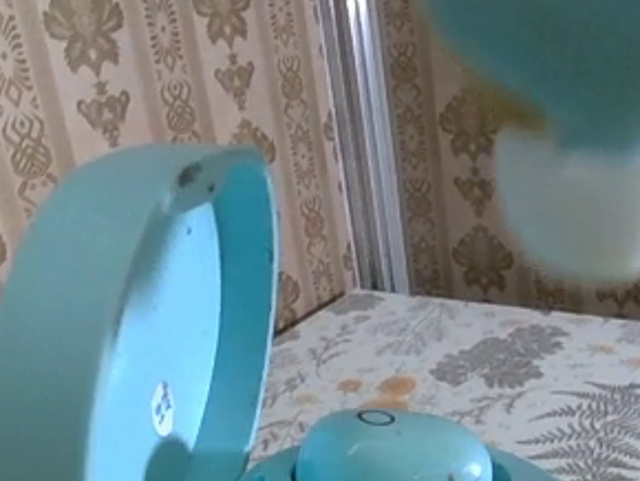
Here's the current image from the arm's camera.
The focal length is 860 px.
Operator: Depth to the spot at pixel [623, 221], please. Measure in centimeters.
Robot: 5.9
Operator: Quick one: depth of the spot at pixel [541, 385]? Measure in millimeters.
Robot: 626
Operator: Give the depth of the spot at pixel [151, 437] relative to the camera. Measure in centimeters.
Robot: 8.3
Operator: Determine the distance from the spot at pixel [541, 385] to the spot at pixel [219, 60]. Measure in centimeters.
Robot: 37.8
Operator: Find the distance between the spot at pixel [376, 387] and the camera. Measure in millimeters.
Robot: 666
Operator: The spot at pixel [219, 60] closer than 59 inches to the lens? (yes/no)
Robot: yes
